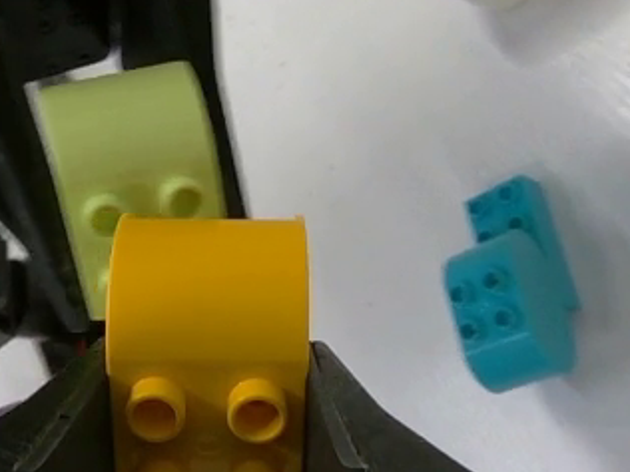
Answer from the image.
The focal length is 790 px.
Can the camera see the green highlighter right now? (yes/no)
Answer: no
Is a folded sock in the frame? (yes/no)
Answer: no
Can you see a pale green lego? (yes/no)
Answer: yes
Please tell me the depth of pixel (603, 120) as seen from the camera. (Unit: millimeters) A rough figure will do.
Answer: 365
